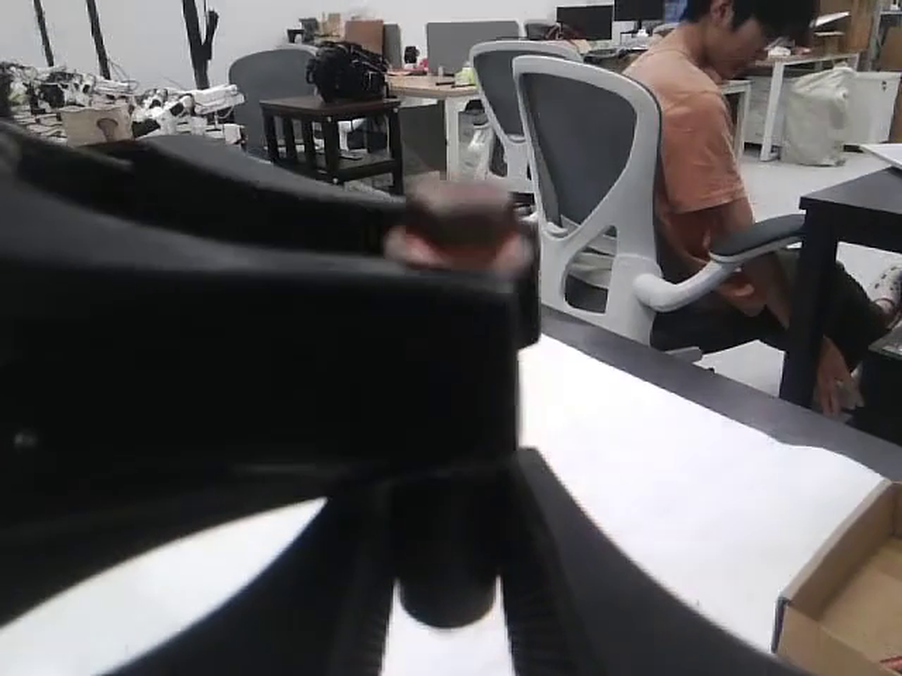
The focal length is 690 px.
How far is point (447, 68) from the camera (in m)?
3.917
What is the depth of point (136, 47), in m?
3.907
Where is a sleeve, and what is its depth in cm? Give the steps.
Location: (702, 179)
Opposite edges: (688, 98), (708, 207)
Apparent size = sqrt((708 - 688)**2 + (207 - 98)**2) = 111 px
Real size ~ 21.3 cm
Distance from the camera = focal length * real size / apparent size = 690 * 21.3 / 111 = 132.4 cm
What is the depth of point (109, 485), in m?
0.085
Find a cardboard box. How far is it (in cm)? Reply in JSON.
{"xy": [840, 609], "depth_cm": 40.6}
